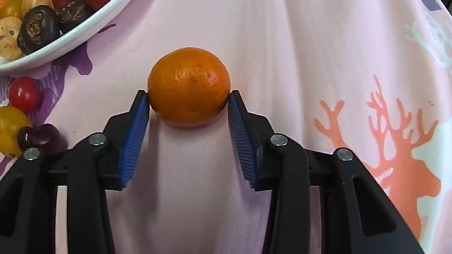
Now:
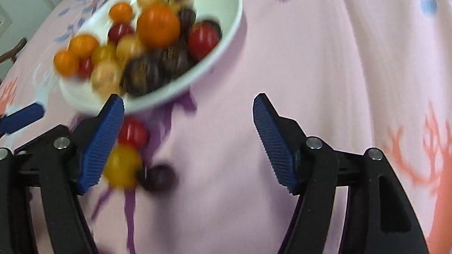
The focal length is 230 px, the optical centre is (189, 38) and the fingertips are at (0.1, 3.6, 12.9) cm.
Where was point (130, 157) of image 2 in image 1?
[18, 120]
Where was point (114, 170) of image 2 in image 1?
[1, 133]
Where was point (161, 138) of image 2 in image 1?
[54, 99]
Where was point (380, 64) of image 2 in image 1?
[313, 25]
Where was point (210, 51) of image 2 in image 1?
[109, 1]
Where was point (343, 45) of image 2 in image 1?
[268, 4]
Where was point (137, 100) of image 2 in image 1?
[31, 56]
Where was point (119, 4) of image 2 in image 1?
out of view
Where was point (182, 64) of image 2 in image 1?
[79, 16]
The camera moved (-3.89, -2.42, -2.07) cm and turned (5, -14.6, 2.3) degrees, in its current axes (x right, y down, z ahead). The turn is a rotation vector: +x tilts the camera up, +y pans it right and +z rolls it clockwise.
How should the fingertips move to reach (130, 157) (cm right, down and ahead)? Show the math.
In image 1: (18, 120)
Lens distortion: too large to triangulate
Depth by eye ≈ 16.2 cm
Right of the camera ≈ -4.7 cm
Down from the camera ≈ 9.5 cm
Offset = (right, down, depth) - fingertips = (-4.7, 9.5, 16.2) - (0.1, 3.6, 12.9) = (-4.8, 5.9, 3.3) cm
Would the fingertips close on that exact spot? no
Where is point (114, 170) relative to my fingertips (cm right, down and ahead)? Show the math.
In image 1: (1, 133)
Lens distortion: too large to triangulate
Depth by eye ≈ 15.1 cm
Right of the camera ≈ -5.8 cm
Down from the camera ≈ 10.3 cm
Offset = (right, down, depth) - fingertips = (-5.8, 10.3, 15.1) - (0.1, 3.6, 12.9) = (-5.9, 6.7, 2.2) cm
Would the fingertips close on that exact spot? no
